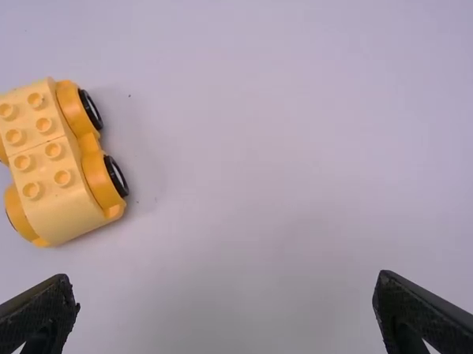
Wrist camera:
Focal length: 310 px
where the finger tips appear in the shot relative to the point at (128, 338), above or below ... Above
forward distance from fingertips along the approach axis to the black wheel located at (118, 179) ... 0.085 m
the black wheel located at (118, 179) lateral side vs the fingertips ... Left
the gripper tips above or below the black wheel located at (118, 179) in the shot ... Below
